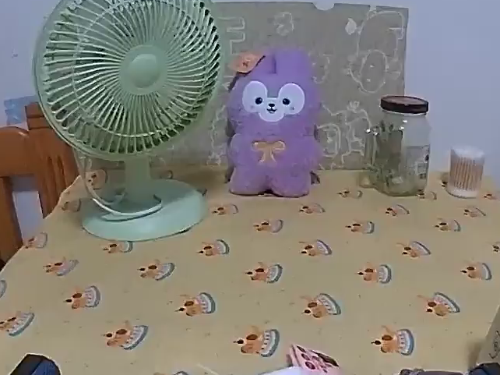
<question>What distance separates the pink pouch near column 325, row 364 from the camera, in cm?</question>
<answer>Depth: 35.4 centimeters.</answer>
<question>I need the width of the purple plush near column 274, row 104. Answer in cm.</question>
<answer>It measures about 12.7 centimeters.</answer>
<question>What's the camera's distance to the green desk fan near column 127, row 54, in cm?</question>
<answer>Its depth is about 45.0 centimeters.</answer>
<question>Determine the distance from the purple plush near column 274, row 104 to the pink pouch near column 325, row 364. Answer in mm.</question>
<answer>Best guess: 427 millimeters.</answer>
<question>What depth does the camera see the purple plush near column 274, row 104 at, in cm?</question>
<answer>Maybe 67.7 centimeters.</answer>
